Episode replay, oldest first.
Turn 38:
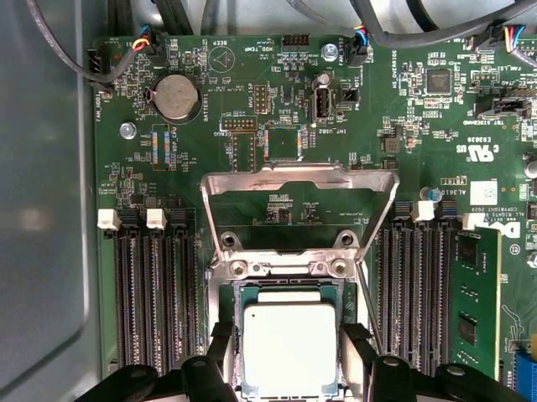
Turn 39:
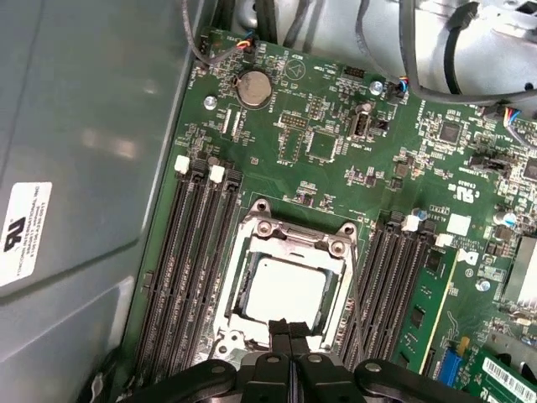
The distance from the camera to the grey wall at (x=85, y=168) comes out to 4.7 in.
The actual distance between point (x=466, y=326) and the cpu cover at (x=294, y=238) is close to 5.0 in.
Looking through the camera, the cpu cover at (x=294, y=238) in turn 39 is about 7.9 in away.
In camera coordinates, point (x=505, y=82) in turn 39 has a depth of 8.5 in.
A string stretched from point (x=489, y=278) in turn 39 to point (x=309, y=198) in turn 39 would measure 5.0 in.
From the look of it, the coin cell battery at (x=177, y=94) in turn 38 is 5.8 in from the camera.
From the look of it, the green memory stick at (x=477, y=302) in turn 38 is 5.4 in from the camera.
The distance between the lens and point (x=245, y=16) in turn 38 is 6.6 in.
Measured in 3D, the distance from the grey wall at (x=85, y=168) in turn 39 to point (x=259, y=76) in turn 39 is 4.5 in.
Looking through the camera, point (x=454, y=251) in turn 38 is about 6.0 in away.
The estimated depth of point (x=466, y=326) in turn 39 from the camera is 8.3 in.
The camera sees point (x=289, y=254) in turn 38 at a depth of 5.8 in.
